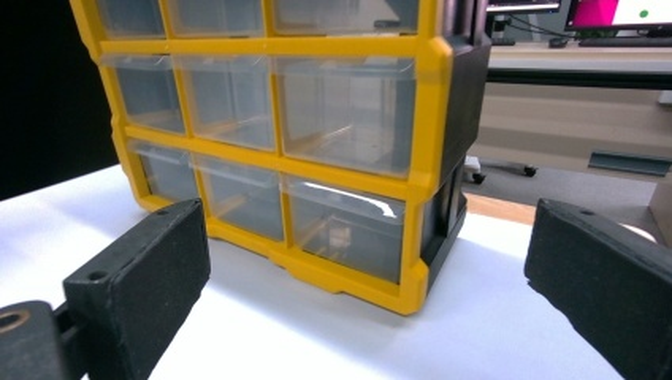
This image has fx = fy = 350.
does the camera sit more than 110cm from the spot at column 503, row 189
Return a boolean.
True
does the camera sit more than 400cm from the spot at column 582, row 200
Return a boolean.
False
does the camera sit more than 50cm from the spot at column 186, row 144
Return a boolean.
False
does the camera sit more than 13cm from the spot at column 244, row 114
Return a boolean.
True
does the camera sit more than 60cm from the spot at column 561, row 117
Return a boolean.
True
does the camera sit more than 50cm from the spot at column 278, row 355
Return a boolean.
False
